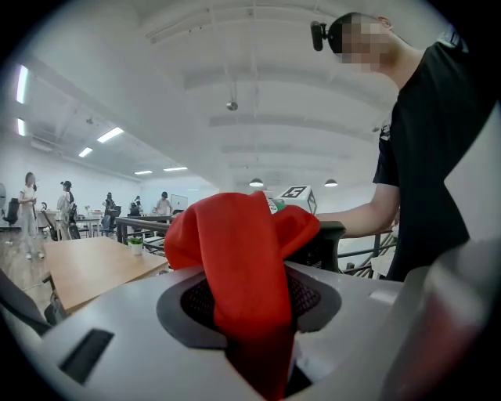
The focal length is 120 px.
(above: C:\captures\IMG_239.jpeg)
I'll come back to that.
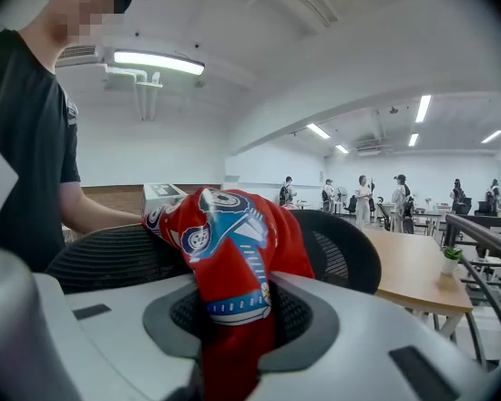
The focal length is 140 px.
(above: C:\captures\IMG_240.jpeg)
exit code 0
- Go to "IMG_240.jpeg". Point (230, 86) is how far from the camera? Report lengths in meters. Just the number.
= 2.4
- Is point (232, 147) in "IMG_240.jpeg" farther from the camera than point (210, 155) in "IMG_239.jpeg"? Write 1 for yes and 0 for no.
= 0
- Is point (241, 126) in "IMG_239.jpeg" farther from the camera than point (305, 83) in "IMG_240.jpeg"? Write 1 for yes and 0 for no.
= 1
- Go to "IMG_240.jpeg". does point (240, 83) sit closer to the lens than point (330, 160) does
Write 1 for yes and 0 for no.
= 1
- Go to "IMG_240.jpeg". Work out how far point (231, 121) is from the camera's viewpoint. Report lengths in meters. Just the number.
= 3.0
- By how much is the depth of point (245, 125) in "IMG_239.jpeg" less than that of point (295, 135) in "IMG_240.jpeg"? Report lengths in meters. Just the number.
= 1.1
